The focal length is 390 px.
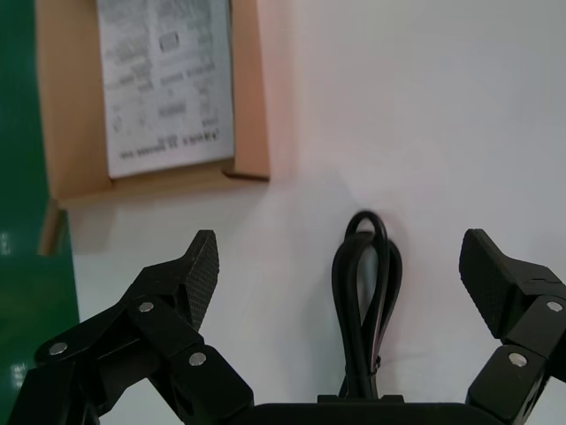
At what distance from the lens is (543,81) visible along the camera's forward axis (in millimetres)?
213

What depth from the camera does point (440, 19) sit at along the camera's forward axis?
0.783 ft

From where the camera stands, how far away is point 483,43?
0.746 ft

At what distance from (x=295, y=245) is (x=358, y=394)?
0.365ft

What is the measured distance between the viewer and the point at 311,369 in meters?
0.29

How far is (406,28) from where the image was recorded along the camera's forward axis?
0.815 feet

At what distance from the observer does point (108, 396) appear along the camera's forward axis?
0.10m

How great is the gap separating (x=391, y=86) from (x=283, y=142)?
8.8cm

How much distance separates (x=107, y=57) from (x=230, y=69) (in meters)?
0.14

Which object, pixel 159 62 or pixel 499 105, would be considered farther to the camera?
pixel 159 62

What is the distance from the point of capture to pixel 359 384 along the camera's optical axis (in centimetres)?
23.8

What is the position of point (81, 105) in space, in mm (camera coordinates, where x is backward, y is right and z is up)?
(-362, -180, 96)

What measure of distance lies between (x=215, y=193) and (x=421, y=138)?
16.9 centimetres

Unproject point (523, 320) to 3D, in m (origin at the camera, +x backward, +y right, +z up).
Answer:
(-0.093, 0.062, -0.028)

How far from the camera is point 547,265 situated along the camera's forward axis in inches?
8.42

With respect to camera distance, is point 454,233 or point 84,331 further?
point 454,233

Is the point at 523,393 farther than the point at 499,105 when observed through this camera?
No

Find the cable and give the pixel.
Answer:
(368, 292)
